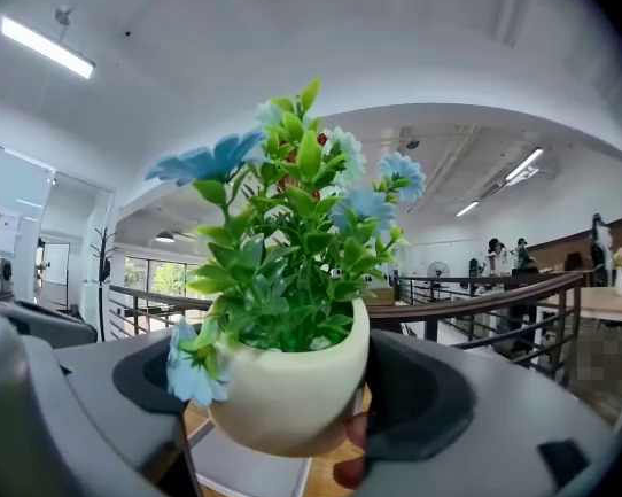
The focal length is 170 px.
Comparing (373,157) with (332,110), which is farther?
(373,157)

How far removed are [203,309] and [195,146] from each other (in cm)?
157.0

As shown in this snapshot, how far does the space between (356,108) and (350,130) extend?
0.603 feet

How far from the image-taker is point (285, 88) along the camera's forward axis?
1.16 meters

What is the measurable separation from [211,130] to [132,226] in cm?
515.4

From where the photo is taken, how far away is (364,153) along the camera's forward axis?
11.913 feet

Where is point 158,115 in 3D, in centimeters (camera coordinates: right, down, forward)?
(-237.4, -218.6, 171.0)

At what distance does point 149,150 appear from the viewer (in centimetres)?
177.5

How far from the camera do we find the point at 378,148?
11.345 ft

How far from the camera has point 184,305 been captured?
44.96 inches

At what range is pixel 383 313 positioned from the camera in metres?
0.82

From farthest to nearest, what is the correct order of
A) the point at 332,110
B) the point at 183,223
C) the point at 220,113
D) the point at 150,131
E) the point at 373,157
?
the point at 183,223
the point at 373,157
the point at 150,131
the point at 220,113
the point at 332,110

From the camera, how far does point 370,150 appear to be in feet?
11.63

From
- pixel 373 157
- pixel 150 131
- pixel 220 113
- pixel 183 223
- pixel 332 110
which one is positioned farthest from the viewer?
pixel 183 223

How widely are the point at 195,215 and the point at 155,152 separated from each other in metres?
4.07

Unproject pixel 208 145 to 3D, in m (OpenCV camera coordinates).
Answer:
(-0.932, -0.974, 1.291)

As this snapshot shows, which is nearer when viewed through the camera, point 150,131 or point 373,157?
point 150,131

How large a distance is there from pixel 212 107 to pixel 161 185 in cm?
107.8

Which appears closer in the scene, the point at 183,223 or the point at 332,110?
the point at 332,110

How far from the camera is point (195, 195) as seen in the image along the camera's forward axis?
416.4 centimetres

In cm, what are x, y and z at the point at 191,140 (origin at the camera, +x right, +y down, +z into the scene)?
(-126.1, -118.0, 141.1)

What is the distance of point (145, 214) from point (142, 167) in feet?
12.20

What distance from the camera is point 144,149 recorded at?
1.89 meters
